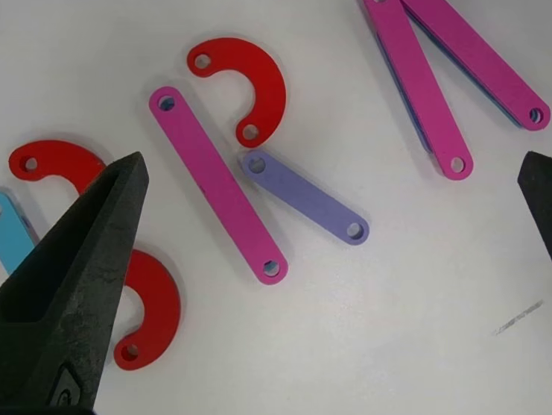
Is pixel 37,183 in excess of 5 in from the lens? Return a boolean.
True
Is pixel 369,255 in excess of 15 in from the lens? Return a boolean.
False
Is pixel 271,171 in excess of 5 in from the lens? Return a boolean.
True
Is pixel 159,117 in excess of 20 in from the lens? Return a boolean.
False
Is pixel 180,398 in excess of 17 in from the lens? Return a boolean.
False
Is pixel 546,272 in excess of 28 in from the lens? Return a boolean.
False
